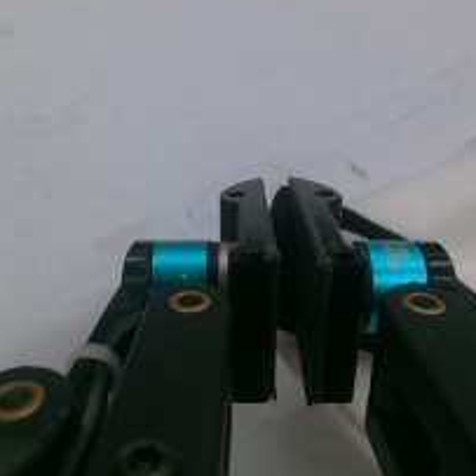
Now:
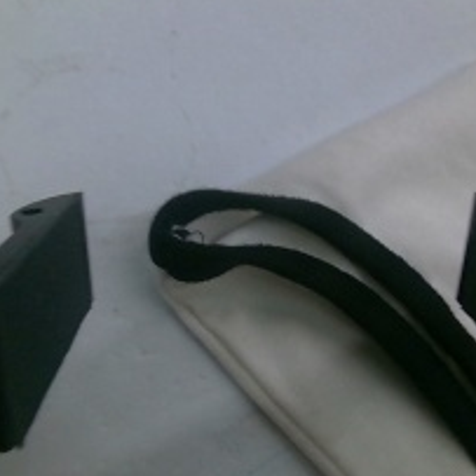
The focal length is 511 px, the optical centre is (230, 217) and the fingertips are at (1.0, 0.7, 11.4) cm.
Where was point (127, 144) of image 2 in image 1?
[42, 76]
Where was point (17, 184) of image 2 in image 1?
out of view
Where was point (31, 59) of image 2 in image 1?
out of view
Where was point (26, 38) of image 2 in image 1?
out of view
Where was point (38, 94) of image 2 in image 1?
out of view
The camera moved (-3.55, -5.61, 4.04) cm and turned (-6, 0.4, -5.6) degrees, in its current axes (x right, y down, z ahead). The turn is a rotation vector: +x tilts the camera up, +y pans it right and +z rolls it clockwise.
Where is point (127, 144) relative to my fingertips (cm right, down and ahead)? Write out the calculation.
Same point in image 1: (42, 76)
Lens distortion: small
Without the rotation = (42, 76) rotated by (6, -0.4, 5.6) degrees = (49, -3)
Shift in y = -3 - 144 = -147 px
Pixels from centre = -3 - 217 = -220 px
Depth = (focal length × move down - pixels from centre × move ahead) / shift = (511 × (-5.61) - (-220) × 4.04) / (-147) = (-2866.71 - (-888.8)) / (-147) = -1977.91 / (-147) = 13.5 cm
Right of the camera = (x - centre x) × depth / focal length = (127 - 230) × 13.5 / 511 = -2.7 cm
Down from the camera = (y - centre y) × depth / focal length = (144 - 217) × 13.5 / 511 = -1.9 cm
Offset = (right, down, depth) - fingertips = (-2.7, -1.9, 13.5) - (1.0, 0.7, 11.4) = (-3.7, -2.6, 2.1) cm
Would closing now pinch that exact spot? no
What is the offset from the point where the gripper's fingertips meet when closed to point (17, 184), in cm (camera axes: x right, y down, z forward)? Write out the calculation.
Same point in image 1: out of view, so can't triangulate
Depth ≈ 12.3 cm
Right of the camera = (x - centre x) × depth / focal length = (17 - 230) × 12.3 / 511 = -5.1 cm
Down from the camera = (y - centre y) × depth / focal length = (184 - 217) × 12.3 / 511 = -0.8 cm
Offset = (right, down, depth) - fingertips = (-5.1, -0.8, 12.3) - (1.0, 0.7, 11.4) = (-6.1, -1.5, 0.9) cm
Would closing now pinch that exact spot? no
